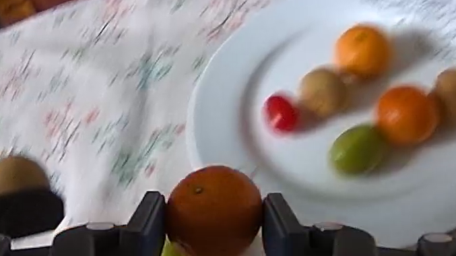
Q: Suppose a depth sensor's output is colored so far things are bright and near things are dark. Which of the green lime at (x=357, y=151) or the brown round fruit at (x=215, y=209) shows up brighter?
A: the green lime
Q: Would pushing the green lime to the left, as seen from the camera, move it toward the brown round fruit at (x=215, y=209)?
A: yes
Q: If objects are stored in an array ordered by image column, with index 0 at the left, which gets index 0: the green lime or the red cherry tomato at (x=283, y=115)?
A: the red cherry tomato
